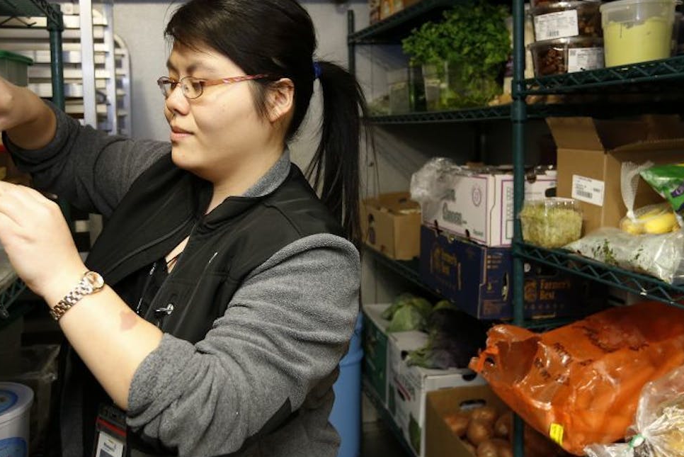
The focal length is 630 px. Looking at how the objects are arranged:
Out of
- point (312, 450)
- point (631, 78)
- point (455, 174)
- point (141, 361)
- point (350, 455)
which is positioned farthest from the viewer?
point (350, 455)

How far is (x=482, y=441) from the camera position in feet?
6.71

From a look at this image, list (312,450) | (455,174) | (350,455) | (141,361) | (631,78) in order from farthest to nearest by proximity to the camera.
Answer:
(350,455) > (455,174) > (631,78) > (312,450) > (141,361)

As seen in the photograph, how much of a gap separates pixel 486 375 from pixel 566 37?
927 mm

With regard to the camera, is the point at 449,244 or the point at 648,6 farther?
the point at 449,244

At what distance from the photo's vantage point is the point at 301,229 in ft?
3.35

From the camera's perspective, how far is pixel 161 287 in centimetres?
109

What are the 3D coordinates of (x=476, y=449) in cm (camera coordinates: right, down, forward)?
(42, 69, 203)

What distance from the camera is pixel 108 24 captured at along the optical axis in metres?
2.25

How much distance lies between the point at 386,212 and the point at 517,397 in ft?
3.73

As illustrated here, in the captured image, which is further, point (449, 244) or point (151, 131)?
point (151, 131)

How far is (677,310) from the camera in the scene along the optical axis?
5.34ft

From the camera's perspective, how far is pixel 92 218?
7.25ft

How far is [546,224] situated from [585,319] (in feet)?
0.94

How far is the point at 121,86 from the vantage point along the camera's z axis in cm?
256

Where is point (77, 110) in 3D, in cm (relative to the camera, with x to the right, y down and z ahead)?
(-93, -41, 215)

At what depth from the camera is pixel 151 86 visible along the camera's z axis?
2717mm

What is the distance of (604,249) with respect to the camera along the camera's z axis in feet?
4.92

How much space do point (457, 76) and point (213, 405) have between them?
63.7 inches

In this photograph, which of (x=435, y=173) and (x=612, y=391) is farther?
(x=435, y=173)

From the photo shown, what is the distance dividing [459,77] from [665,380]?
1147mm

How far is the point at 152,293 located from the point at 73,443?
0.39 metres

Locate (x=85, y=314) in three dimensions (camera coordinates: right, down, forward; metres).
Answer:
(-0.33, 0.11, 0.81)
